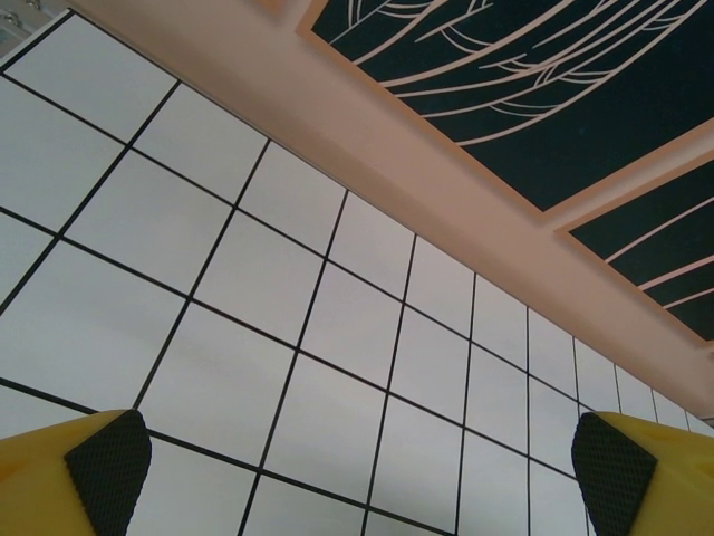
Operator: Assess if the point at <581, 287> is at a larger distance from the camera than the point at <182, 451>. Reply YES or NO.
Robot: YES.
Operator: Is the point at <196, 422> nearer to the camera than the point at <549, 309>, or the other way round?
Robot: point at <196, 422>
Operator: What is the Euclidean distance between the point at <186, 323> and the point at <549, 309> in centimeters? Number only.
Robot: 48.6
